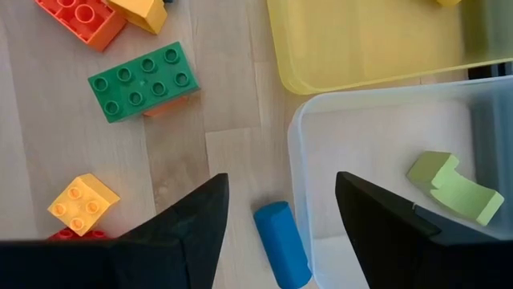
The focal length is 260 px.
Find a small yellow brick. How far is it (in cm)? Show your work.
Location: (78, 207)
Edge pixels: (67, 188), (99, 218)
Span in the image = √((99 − 67)² + (218 − 188)²) = 44 px
Actual span ≈ 3.2 cm
Depth = focal length × actual span ÷ span in the image = 260 × 3.2 ÷ 44 = 18.9 cm
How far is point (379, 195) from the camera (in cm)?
8.3
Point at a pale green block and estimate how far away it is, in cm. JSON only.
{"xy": [469, 199], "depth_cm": 21.3}
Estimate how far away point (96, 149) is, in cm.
20.9
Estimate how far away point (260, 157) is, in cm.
22.1
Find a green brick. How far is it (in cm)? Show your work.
Location: (148, 81)
Edge pixels: (99, 102), (188, 65)
Span in the image = √((188 − 99)² + (102 − 65)²) = 96 px
Actual span ≈ 6.3 cm
Depth = focal length × actual span ÷ span in the image = 260 × 6.3 ÷ 96 = 17.1 cm
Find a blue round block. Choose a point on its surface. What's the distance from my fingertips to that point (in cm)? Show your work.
Where the fingertips would meet: at (281, 189), depth ≈ 10.9 cm
Blue round block: at (273, 217), depth ≈ 19.6 cm
Ahead = object depth − fingertip depth = 19.6 − 10.9 = 8.7 cm
Right of the fingertips ≈ 0.3 cm
Down from the fingertips ≈ 3.6 cm
Total distance = √(ahead² + right² + down²) = √(8.7² + 0.3² + 3.6²) = 9.4 cm
